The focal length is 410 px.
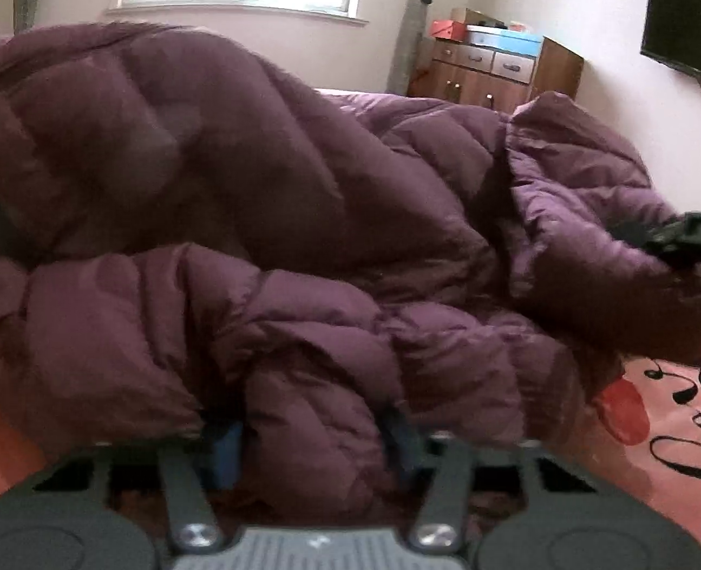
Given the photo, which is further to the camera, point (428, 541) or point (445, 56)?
point (445, 56)

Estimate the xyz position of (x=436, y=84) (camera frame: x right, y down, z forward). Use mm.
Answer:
(477, -1083, 1953)

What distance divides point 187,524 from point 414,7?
2.540 m

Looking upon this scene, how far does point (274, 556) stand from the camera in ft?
0.167

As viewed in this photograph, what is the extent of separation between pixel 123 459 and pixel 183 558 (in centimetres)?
3.7

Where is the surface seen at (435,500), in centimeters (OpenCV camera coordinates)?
(1.7, 4.0, 6.8)

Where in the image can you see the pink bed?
(689, 431)

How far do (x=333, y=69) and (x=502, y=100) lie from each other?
1.037 metres

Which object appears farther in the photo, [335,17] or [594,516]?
[335,17]

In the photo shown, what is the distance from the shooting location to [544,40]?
126.3 cm

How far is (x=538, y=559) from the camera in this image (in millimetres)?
48

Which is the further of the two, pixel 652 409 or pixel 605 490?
pixel 652 409

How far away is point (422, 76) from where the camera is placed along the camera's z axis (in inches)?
81.29

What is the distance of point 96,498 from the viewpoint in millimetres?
57

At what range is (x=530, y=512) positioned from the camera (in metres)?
0.060

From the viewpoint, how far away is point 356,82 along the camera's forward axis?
2.172m

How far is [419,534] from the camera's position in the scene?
58mm

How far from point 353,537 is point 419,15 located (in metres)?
2.515
